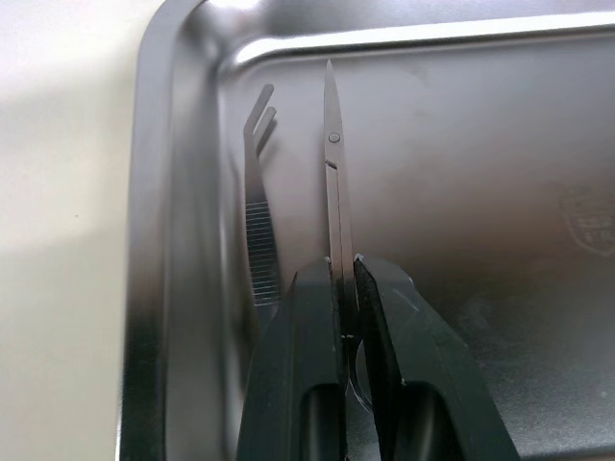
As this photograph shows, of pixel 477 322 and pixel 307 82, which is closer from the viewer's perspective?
pixel 477 322

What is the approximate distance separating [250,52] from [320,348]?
5.12 inches

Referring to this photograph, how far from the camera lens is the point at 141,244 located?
3.87 inches

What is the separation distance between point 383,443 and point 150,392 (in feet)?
0.173

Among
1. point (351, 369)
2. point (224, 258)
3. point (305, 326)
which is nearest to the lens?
point (305, 326)

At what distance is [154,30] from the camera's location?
0.423 ft

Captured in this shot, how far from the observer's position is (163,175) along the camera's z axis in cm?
10.7

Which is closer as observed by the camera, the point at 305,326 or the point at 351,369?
the point at 305,326

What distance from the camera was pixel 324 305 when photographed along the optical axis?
0.072 m

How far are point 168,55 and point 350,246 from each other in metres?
0.089

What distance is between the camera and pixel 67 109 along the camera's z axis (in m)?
0.163

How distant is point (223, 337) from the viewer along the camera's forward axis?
0.365ft

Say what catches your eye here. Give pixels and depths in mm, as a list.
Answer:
- metal tray (155, 192): 104 mm

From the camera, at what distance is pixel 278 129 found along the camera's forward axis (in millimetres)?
142

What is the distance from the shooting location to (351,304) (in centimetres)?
9.1

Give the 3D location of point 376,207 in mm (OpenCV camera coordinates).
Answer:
(23, -8, 131)

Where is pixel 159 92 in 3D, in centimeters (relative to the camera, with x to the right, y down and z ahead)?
(-4.8, -4.4, 11.9)
